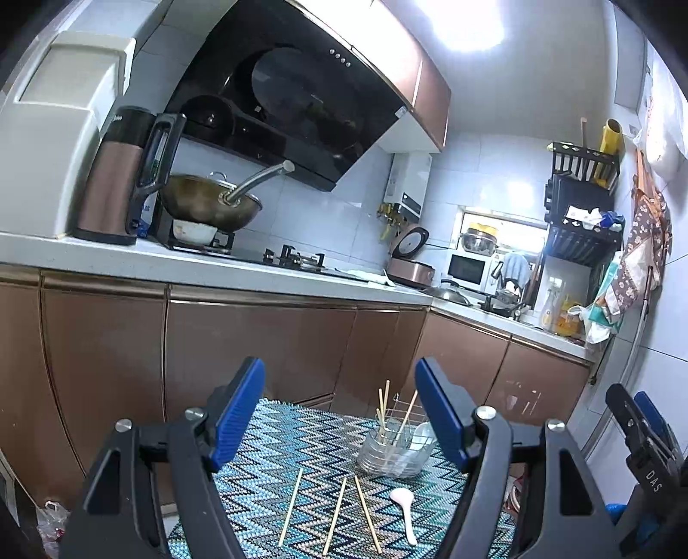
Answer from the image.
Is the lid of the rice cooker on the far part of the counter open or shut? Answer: Open
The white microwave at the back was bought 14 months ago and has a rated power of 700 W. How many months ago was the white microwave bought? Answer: The white microwave was bought 14 months ago.
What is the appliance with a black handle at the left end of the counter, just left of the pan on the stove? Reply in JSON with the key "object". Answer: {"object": "electric kettle"}
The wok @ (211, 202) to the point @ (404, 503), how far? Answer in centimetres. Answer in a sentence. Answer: The distance separating the wok @ (211, 202) and the point @ (404, 503) is roughly 78.4 centimetres.
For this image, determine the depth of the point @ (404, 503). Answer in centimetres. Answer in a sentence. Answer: The distance from the camera to the point @ (404, 503) is 36.1 centimetres.
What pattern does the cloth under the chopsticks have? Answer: It has a zigzag pattern in blue, white and dark tones.
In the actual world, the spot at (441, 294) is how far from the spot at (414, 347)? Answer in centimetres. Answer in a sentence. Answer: From the spot at (441, 294) to the spot at (414, 347) it is 31.1 centimetres.
